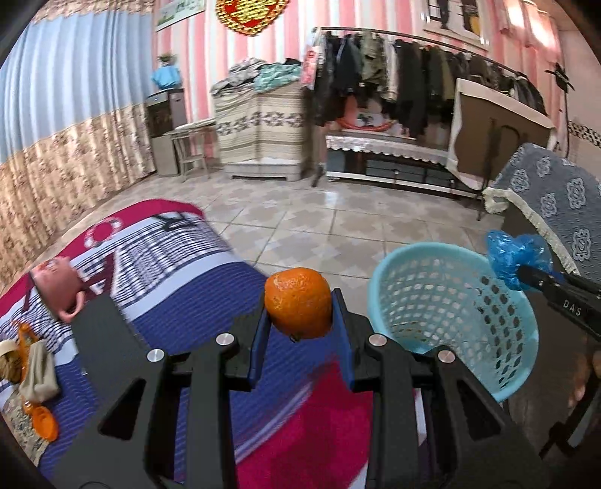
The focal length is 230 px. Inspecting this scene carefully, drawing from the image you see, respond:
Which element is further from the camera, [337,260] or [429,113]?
[429,113]

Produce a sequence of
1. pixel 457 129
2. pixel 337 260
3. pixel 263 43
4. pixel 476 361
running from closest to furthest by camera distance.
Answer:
1. pixel 476 361
2. pixel 337 260
3. pixel 457 129
4. pixel 263 43

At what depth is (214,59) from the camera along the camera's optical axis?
180.7cm

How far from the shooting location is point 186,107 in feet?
7.107

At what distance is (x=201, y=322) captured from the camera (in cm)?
20.3

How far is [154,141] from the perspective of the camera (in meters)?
2.152

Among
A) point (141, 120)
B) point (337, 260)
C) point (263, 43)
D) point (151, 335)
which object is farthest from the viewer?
point (141, 120)

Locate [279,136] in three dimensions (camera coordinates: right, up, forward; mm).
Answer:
(-168, 821, 1736)

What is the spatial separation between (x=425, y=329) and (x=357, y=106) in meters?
1.970

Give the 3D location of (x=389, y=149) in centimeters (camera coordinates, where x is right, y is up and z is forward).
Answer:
(71.1, 71.8, 166.2)

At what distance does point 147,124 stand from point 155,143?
0.974ft

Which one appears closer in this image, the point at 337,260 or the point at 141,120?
the point at 337,260

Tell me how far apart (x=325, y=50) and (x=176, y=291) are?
1.781 metres

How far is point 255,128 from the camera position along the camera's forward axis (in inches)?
67.61

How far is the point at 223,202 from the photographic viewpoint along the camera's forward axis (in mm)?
1635

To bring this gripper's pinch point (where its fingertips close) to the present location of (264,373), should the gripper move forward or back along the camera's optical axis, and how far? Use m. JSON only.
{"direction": "forward", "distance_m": 0.034}

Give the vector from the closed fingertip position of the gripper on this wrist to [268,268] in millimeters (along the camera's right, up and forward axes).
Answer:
(-143, -96, 908)

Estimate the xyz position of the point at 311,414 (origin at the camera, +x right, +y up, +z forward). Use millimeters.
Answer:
(9, -128, 134)

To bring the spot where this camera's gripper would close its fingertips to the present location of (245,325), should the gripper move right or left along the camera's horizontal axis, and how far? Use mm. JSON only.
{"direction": "left", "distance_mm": 22}

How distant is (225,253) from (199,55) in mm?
2736

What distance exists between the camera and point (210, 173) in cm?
223.9

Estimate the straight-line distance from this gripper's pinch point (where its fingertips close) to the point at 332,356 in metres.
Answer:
0.086

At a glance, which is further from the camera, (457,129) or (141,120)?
(141,120)

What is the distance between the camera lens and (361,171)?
1834 millimetres

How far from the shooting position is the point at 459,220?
139.2 centimetres

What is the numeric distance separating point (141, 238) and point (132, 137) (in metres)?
2.637

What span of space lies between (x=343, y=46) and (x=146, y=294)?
1.827 m
